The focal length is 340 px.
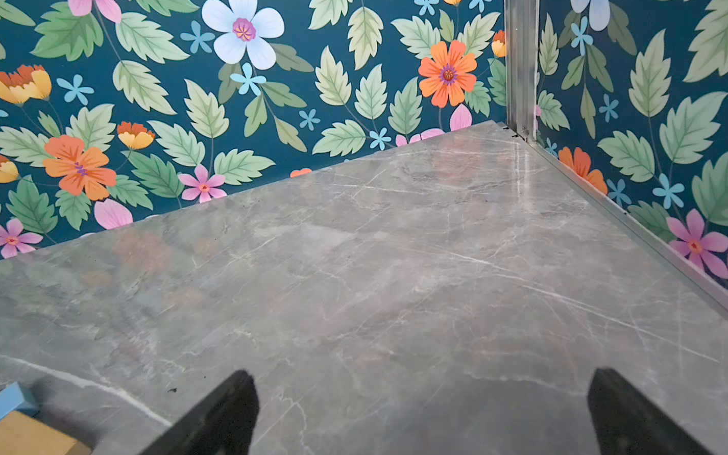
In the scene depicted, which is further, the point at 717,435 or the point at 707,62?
the point at 707,62

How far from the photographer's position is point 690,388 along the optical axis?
0.590ft

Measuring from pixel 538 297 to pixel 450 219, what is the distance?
117 millimetres

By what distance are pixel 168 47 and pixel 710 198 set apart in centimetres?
56.2

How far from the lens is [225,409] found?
9.0 cm

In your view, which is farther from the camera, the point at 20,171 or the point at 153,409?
the point at 20,171

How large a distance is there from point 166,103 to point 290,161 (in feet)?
0.524

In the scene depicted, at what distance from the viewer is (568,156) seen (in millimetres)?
415

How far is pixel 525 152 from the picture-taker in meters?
0.412

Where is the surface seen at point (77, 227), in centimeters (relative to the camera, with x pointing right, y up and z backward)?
(-37.5, 0.4, -50.8)

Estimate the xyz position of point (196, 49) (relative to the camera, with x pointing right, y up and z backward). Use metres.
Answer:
(-0.195, 0.199, -0.418)

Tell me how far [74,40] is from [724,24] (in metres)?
0.607

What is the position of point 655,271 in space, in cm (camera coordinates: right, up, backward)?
(22.3, -3.2, -24.0)

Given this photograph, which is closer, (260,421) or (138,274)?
(260,421)

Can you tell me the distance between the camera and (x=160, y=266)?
0.406m

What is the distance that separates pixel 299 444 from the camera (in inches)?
8.70

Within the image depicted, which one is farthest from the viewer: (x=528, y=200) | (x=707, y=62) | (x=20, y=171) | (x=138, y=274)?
(x=20, y=171)

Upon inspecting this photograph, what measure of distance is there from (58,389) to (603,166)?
0.539 meters

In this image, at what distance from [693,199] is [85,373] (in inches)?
20.38

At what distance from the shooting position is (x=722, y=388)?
175 millimetres

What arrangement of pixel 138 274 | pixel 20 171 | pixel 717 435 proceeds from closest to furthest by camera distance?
1. pixel 717 435
2. pixel 138 274
3. pixel 20 171

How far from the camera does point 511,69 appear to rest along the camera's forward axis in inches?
18.13

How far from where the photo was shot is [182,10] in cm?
39.8
